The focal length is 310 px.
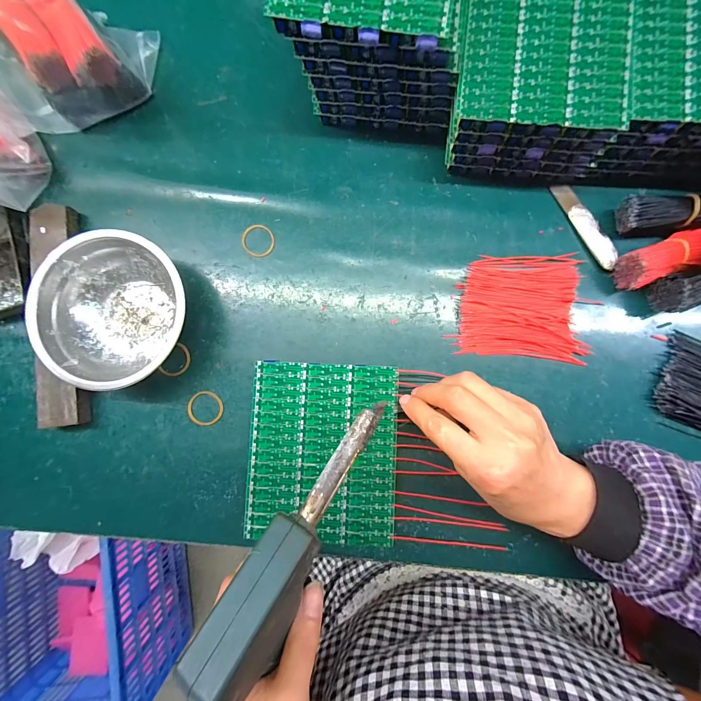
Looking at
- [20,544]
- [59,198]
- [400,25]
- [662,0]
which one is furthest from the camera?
[20,544]

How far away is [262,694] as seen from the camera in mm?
176

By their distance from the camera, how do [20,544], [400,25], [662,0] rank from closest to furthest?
1. [400,25]
2. [662,0]
3. [20,544]

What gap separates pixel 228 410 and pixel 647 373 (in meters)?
0.38

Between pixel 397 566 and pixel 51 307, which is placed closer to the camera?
pixel 51 307

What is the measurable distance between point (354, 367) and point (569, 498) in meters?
0.18

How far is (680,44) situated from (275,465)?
450 millimetres

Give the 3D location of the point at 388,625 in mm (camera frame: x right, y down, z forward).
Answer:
(31, 227, 254)

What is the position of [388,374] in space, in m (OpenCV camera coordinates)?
(0.033, 0.021, 0.269)

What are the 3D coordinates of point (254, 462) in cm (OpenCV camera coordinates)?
(-8.3, 9.7, 26.7)

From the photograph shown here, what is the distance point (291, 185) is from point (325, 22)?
11.4 cm

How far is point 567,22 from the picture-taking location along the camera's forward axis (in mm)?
232

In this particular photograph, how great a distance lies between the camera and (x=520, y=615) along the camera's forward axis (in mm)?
234

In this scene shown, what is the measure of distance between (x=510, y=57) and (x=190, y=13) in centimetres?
30.7

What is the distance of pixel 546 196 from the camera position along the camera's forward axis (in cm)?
29.1

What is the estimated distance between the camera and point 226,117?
297 millimetres

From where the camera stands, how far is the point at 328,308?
0.949 ft

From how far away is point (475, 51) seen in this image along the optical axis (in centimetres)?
23.4

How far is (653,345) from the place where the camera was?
0.28 metres

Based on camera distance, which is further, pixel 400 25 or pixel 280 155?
pixel 280 155

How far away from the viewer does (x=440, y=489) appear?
0.894 ft

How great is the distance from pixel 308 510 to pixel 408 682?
0.13 meters
